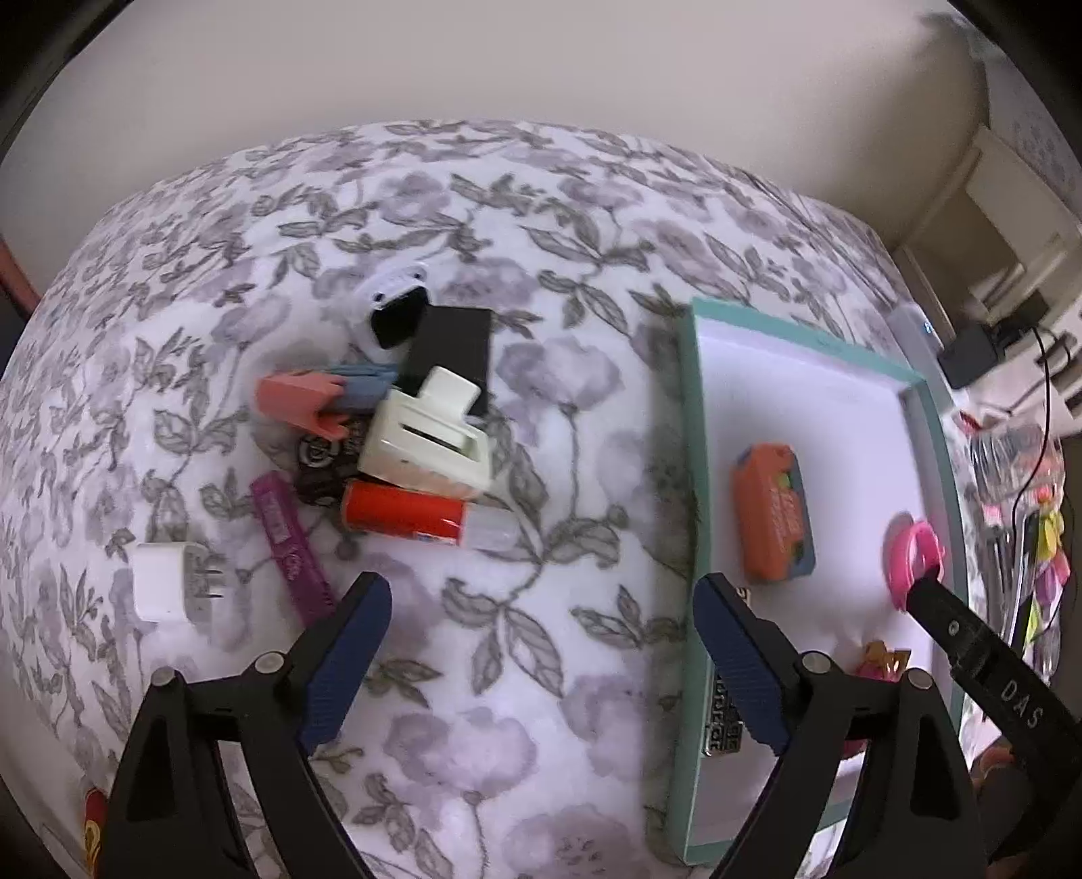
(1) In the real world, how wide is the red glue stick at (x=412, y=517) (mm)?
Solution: ~19 mm
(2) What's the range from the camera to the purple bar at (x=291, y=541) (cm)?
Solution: ~16.5 cm
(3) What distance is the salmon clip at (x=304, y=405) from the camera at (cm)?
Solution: ~14.8 cm
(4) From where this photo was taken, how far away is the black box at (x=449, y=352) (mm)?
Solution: ~187 mm
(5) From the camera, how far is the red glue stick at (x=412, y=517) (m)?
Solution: ~0.163 m
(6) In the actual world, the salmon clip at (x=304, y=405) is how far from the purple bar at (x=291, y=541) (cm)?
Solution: ~6.4 cm
